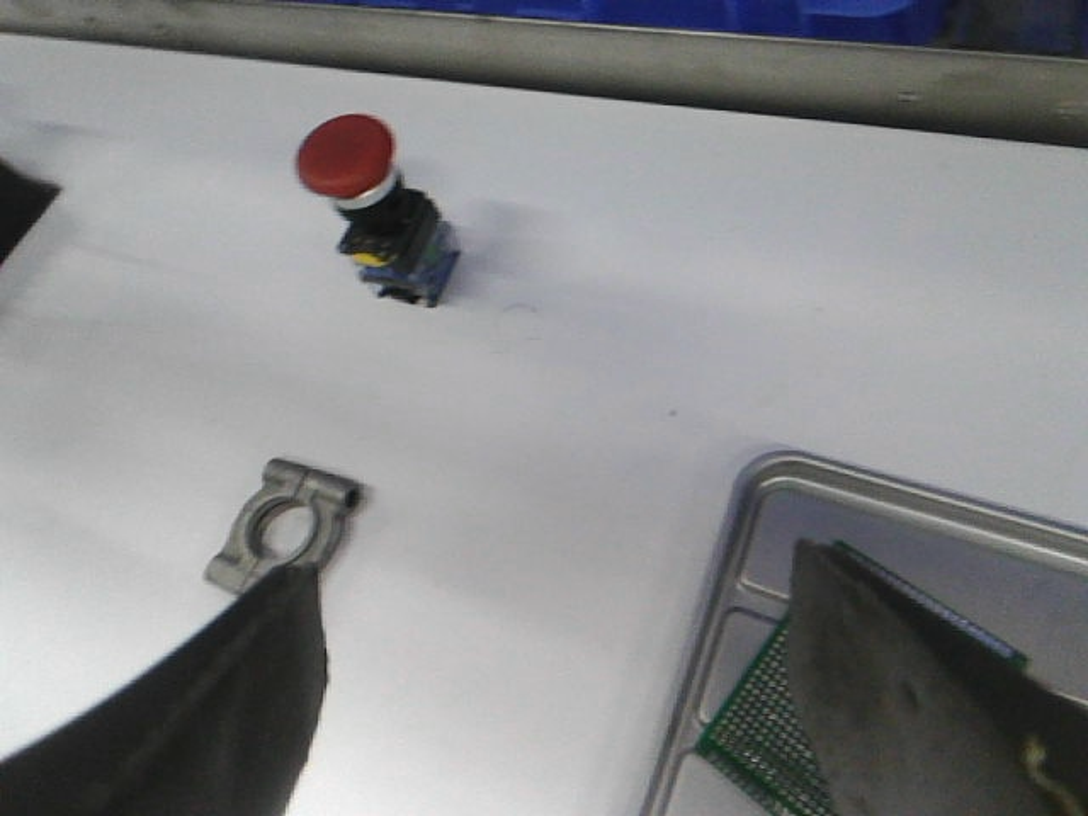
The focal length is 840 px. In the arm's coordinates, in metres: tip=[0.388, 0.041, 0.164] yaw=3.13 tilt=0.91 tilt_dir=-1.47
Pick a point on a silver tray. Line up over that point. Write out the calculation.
Silver tray: at (1007, 568)
Where the gripper would land: (640, 766)
Offset right in the image: about 0.113 m
Offset up in the image: about 0.050 m
Image right, in the arm's axes = (cos(yaw), sin(yaw)) = (cos(3.13), sin(3.13)) = (-1.000, 0.012)
Image up, in the arm's axes = (-sin(yaw), cos(yaw)) = (-0.012, -1.000)
Move = offset right * image right + offset up * image up = 0.113 * (-1.000, 0.012) + 0.050 * (-0.012, -1.000) = (-0.114, -0.049) m
New position = tip + move = (0.388, 0.041) + (-0.114, -0.049) = (0.274, -0.008) m
Distance to move = sqrt((-0.114)^2 + (-0.049)^2) = 0.124 m
Lined up already (within 0.02 m)? 0.124 >= 0.02, so no
